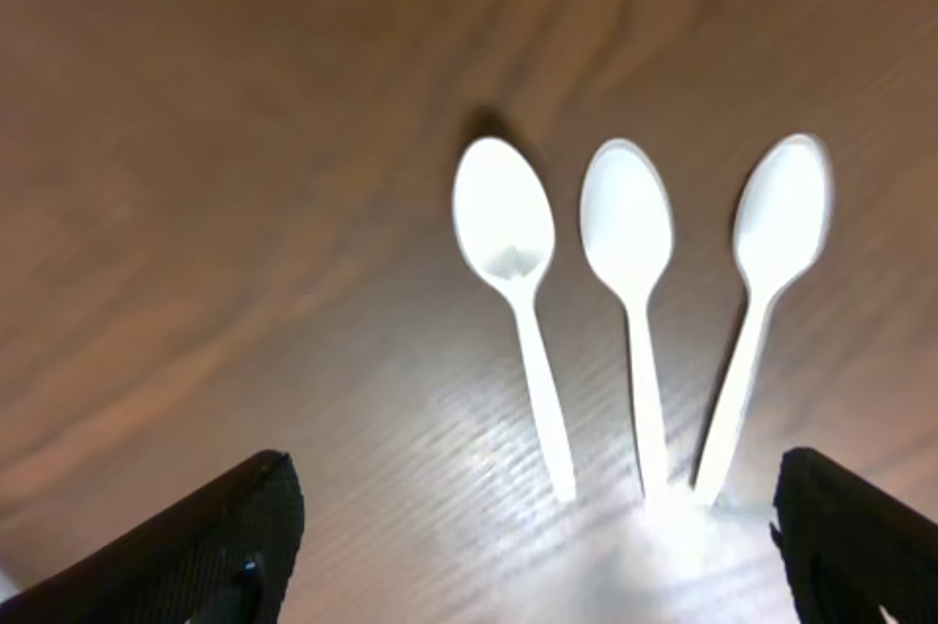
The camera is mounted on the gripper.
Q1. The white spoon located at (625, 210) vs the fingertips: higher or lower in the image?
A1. Higher.

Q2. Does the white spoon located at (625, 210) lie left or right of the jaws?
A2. Right.

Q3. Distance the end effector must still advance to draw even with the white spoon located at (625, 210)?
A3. 17.6 cm.

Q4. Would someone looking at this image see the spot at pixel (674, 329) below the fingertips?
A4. No.

